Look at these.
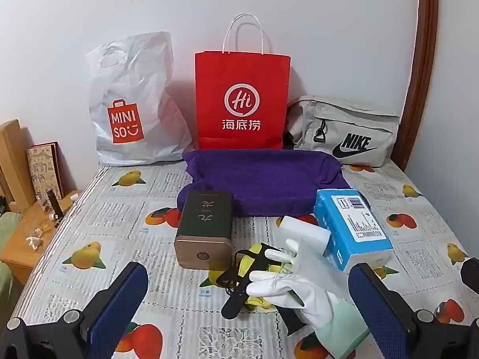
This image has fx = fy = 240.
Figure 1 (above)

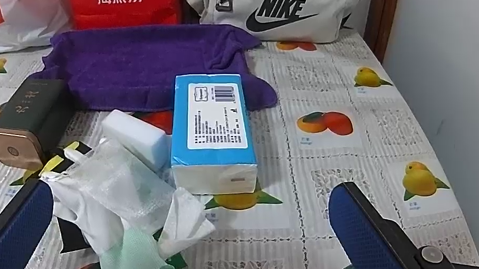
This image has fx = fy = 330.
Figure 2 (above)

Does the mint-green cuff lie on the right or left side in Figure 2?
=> Left
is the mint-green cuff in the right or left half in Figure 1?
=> Right
